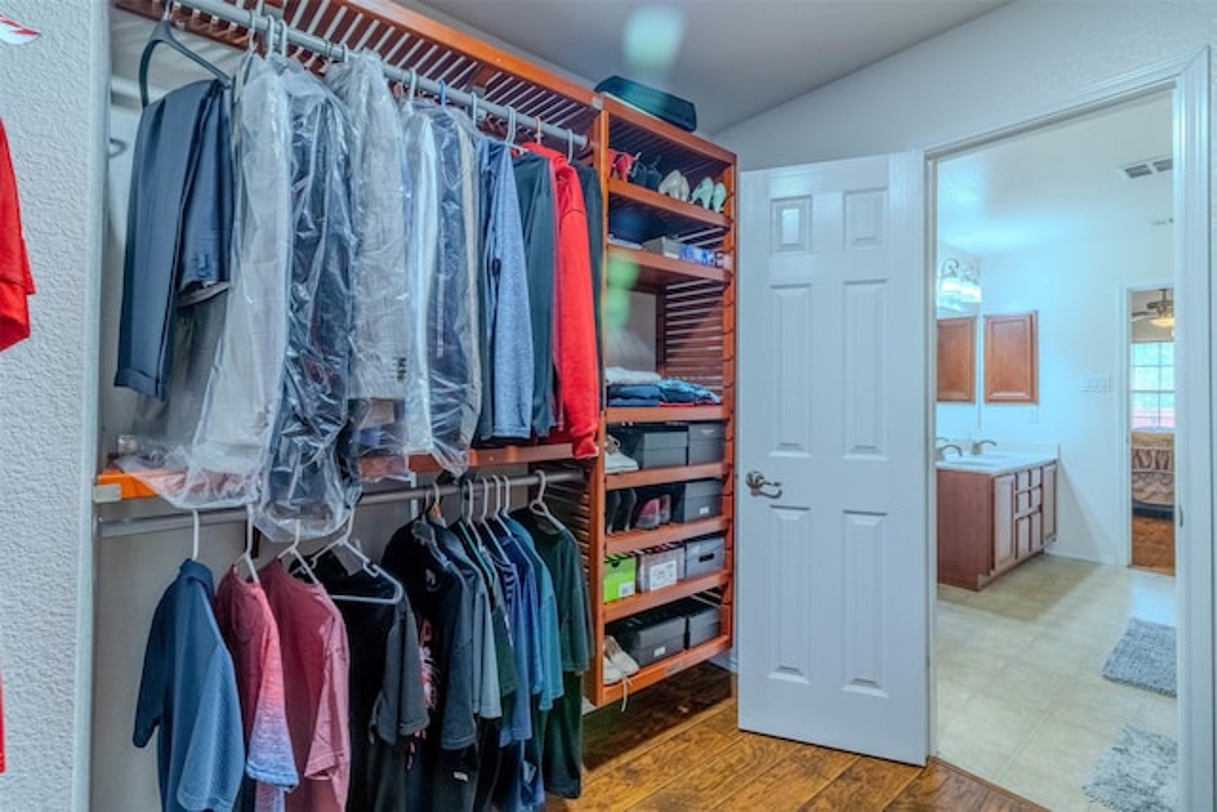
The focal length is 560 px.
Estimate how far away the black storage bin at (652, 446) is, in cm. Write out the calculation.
Edge pixels: (608, 434), (687, 429)
True span ≈ 28.2 cm
Span in pixels = √((687 - 608)² + (434 - 429)²) = 79 px
Distance from the camera = focal length × true span / span in pixels = 560 × 28.2 / 79 = 199.9 cm
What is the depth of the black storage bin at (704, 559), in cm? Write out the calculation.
Edge pixels: (704, 537), (704, 574)
True span ≈ 14.4 cm
Span in pixels = 574 - 537 = 37 px
Distance from the camera = focal length × true span / span in pixels = 560 × 14.4 / 37 = 217.9 cm
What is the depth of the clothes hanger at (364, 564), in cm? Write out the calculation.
Edge pixels: (348, 516), (403, 600)
True span ≈ 23.0 cm
Span in pixels = √((403 - 348)² + (600 - 516)²) = 100 px
Distance from the camera = focal length × true span / span in pixels = 560 × 23.0 / 100 = 128.8 cm
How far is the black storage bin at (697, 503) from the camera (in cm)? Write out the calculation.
Edge pixels: (671, 500), (721, 500)
True span ≈ 18.8 cm
Span in pixels = 721 - 671 = 50 px
Distance from the camera = focal length × true span / span in pixels = 560 × 18.8 / 50 = 210.6 cm
